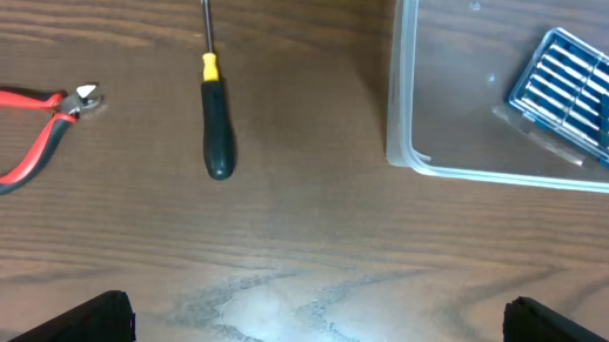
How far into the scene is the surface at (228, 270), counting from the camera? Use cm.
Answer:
About 30.9 cm from the camera.
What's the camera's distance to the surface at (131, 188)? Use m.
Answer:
Approximately 0.313 m.
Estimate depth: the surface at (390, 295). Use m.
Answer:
Depth: 0.309 m.
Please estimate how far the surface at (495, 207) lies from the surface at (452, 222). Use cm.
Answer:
The distance is about 4.0 cm.
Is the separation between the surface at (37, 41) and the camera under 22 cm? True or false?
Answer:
False.
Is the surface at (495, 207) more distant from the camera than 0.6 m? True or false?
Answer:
False.
